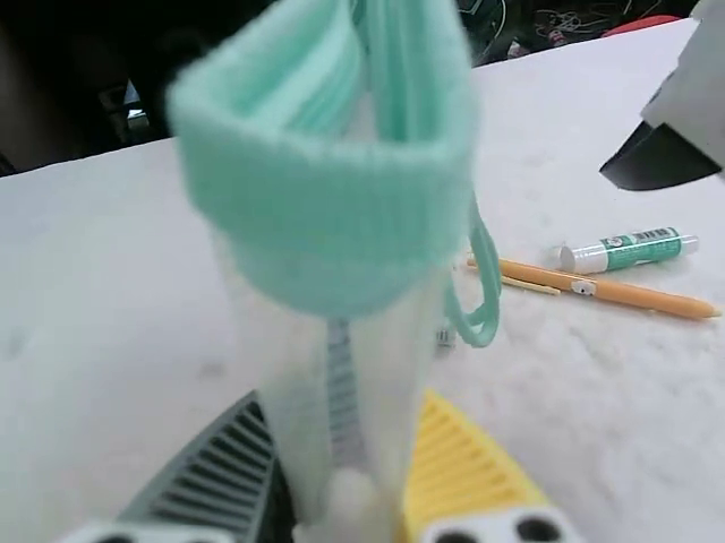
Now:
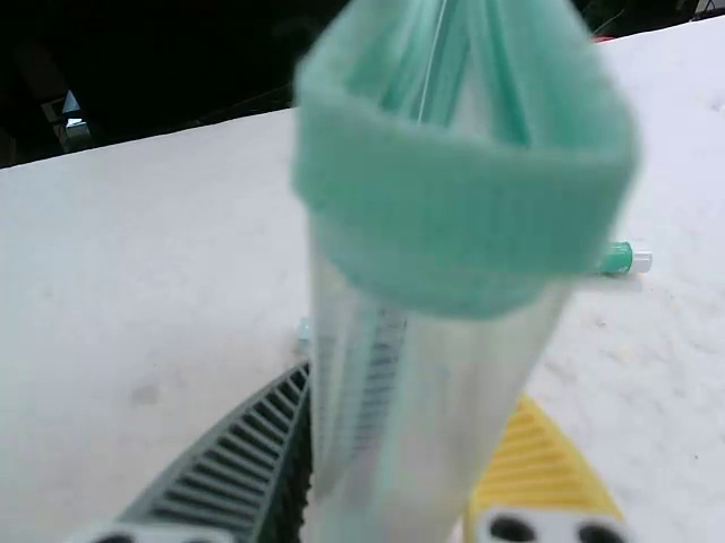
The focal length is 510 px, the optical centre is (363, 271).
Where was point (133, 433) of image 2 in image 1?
[202, 404]
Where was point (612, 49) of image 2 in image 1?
[668, 37]
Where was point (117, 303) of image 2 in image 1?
[185, 286]
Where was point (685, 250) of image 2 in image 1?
out of view
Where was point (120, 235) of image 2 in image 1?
[186, 224]
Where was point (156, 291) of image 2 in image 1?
[220, 276]
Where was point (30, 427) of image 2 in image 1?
[111, 396]
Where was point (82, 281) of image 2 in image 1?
[153, 265]
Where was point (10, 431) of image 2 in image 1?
[94, 399]
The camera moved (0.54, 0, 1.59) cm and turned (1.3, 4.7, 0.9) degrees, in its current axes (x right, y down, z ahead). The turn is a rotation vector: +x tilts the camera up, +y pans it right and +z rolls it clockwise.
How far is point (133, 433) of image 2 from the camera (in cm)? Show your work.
Same point in image 1: (202, 404)
Lens distortion: small
Without the rotation = (202, 404) rotated by (-1.3, -4.7, -0.9) degrees = (156, 424)
Shift in x = 156 − 133 = 23 px
Pixels from centre = 156 − 363 = -207 px
Depth = (focal length × move right − pixels from centre × move ahead) / shift = (510 × 0.54 − (-207) × 1.59) / 23 = (275.4 − (-329.13)) / 23 = 604.53 / 23 = 26.3 cm
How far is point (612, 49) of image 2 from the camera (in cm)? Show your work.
Same point in image 1: (668, 37)
Lens distortion: small
Without the rotation = (668, 37) rotated by (-1.3, -4.7, -0.9) degrees = (608, 56)
Shift in y = 56 − 49 = 7 px, too small to triangulate
Depth ≈ 54.1 cm
